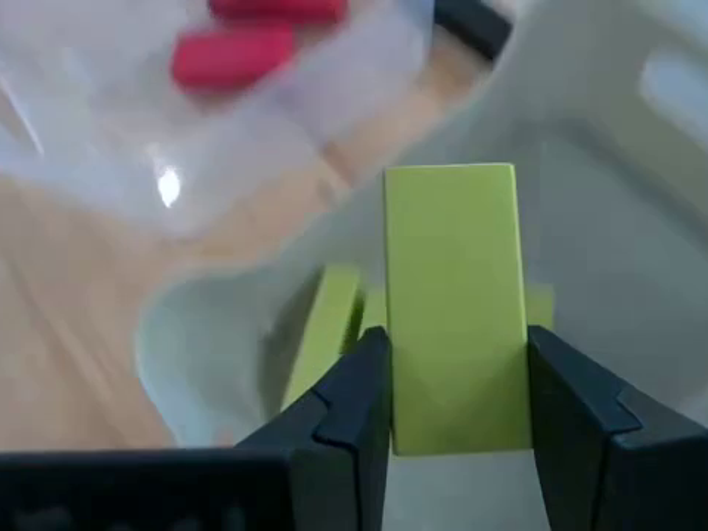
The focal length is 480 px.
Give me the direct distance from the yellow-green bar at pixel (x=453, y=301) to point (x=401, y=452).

Approx. 3.2 centimetres

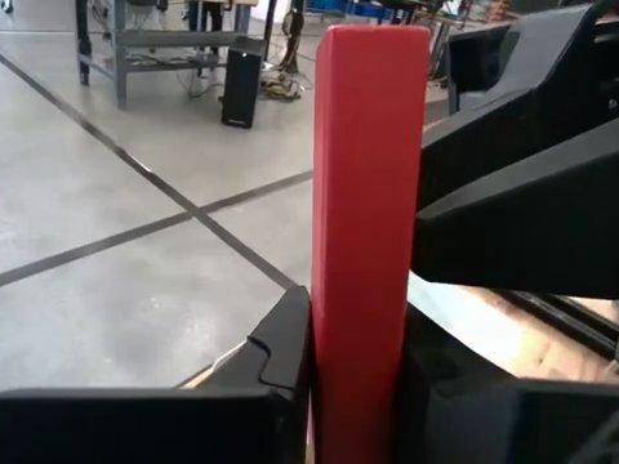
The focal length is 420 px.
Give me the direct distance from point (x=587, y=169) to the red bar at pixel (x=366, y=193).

Approx. 3.4 centimetres

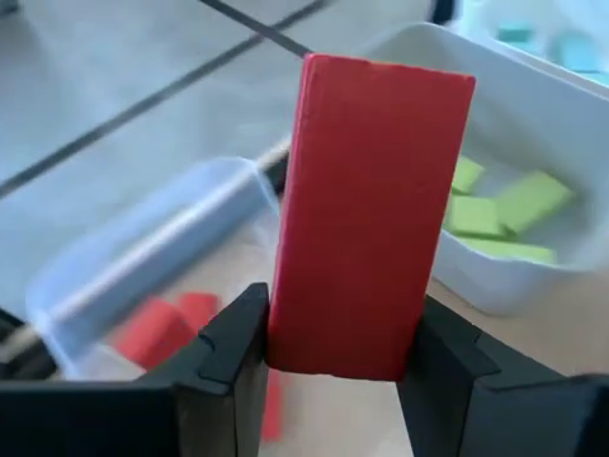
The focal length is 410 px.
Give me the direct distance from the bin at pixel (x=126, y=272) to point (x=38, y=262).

Approx. 132.8 centimetres

